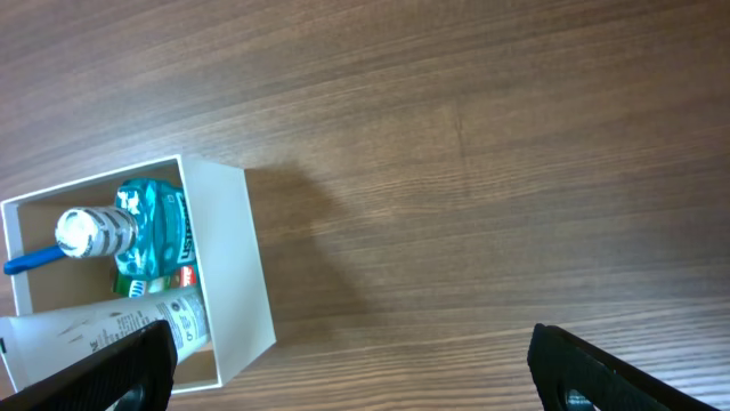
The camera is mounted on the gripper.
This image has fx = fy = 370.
Q1. Which way is the tube from the fingertips, left or right, and how far, in cm? Return JSON. Count right as positive.
A1. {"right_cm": -17.4}

Q2. how far forward must the claw go to be level with the tube
Give it in cm. Return JSON.
A2. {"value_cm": 8.1}

Q3. How big is the sideways gap from the hand to the mouthwash bottle at (138, 232), and which way, in cm? Return JSON. Use signs: + is right.
A3. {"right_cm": -15.6}

Q4. Along the approach vector, what's the offset from the TCP to the mouthwash bottle at (138, 232), in cm? Return JSON.
A4. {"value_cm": 15.1}

